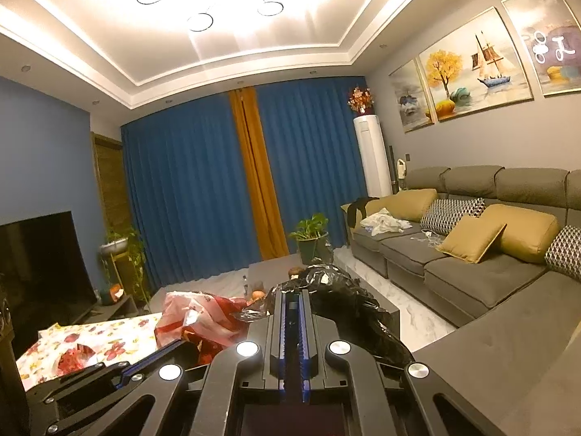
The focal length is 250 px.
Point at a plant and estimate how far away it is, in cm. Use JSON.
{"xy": [312, 228], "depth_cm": 149.9}
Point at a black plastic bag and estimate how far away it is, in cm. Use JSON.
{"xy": [337, 296], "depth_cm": 13.7}
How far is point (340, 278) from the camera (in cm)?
14.7
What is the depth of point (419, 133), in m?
2.450
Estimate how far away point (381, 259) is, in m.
2.099
